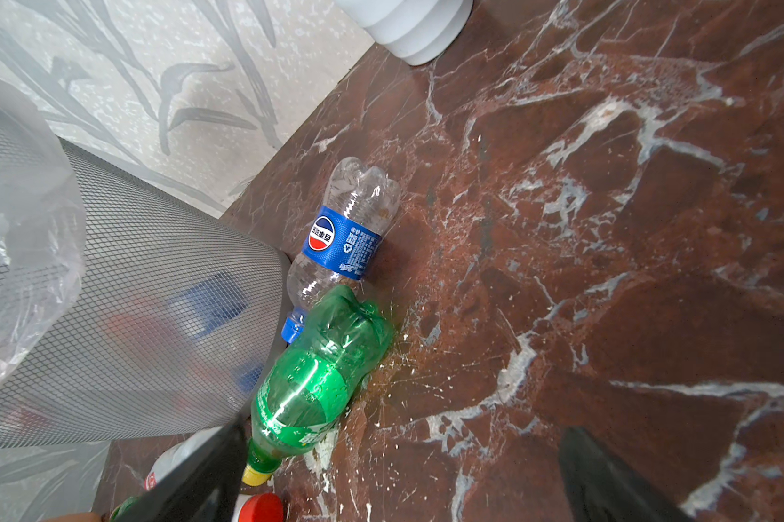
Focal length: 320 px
tool tip to the green bottle @ [339, 348] ... 12.5 centimeters
the white flower pot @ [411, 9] left or right of hand ... right
the blue-labelled bottle @ [361, 201] offset left or right of the jaws ... 2.6 centimeters left
